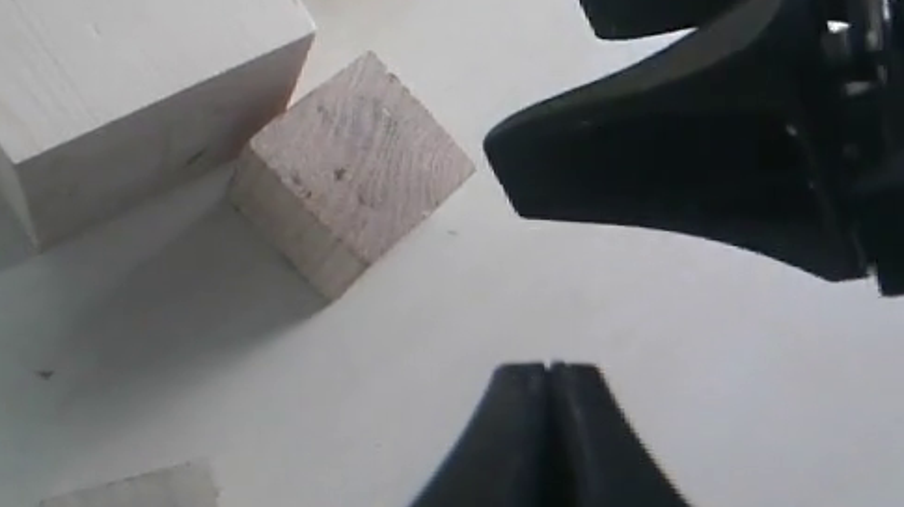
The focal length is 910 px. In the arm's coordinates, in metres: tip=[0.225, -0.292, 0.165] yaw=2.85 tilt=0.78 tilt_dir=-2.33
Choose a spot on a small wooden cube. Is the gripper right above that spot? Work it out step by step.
Small wooden cube: at (356, 163)
Spot straight below the gripper: (301, 466)
Offset right in the image ≈ 0.000 m
Offset up in the image ≈ 0.083 m
Image right, in the arm's axes = (cos(yaw), sin(yaw)) = (cos(2.85), sin(2.85)) = (-0.958, 0.287)
Image up, in the arm's axes = (-sin(yaw), cos(yaw)) = (-0.287, -0.958)
Move = offset right · image right + offset up · image up = 0.000 · (-0.958, 0.287) + 0.083 · (-0.287, -0.958) = (-0.024, -0.080) m
Goal = tip + move = (0.225, -0.292) + (-0.024, -0.080) = (0.201, -0.372) m
Length of the move = √((-0.024)² + (-0.080)²) = 0.084 m
Lined up (within 0.02 m)? 0.084 ≥ 0.02, so no
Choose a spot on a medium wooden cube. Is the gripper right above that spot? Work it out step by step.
Medium wooden cube: at (133, 32)
Spot straight below the gripper: (301, 466)
Offset right in the image ≈ -0.061 m
Offset up in the image ≈ 0.098 m
Image right, in the arm's axes = (cos(yaw), sin(yaw)) = (cos(2.85), sin(2.85)) = (-0.958, 0.287)
Image up, in the arm's axes = (-sin(yaw), cos(yaw)) = (-0.287, -0.958)
Move = offset right · image right + offset up · image up = -0.061 · (-0.958, 0.287) + 0.098 · (-0.287, -0.958) = (0.030, -0.111) m
Goal = tip + move = (0.225, -0.292) + (0.030, -0.111) = (0.255, -0.403) m
Length of the move = √(0.030² + (-0.111)²) = 0.115 m
Lined up (within 0.02 m)? 0.115 ≥ 0.02, so no
